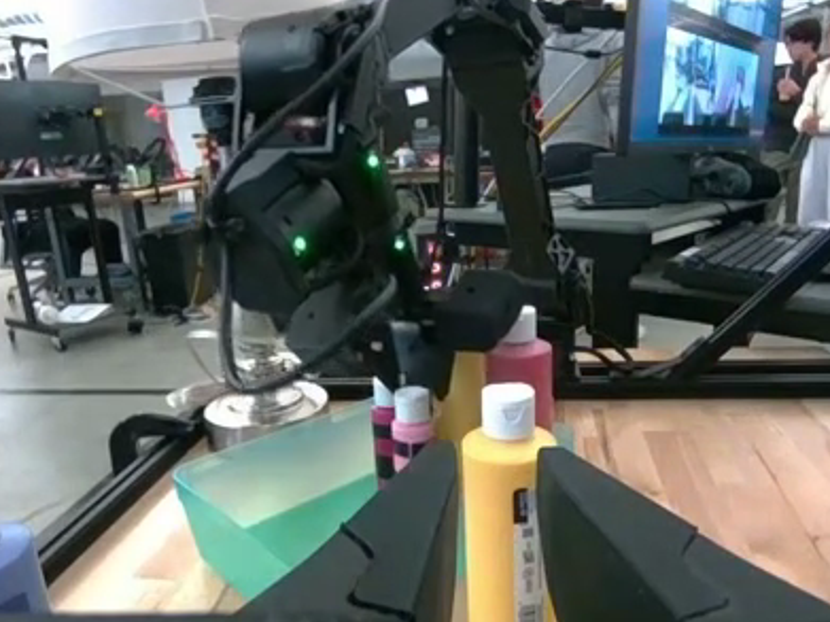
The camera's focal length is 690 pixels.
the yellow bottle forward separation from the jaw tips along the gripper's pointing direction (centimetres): 20.3
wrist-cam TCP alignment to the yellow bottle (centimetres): right 2.6, then down 15.2
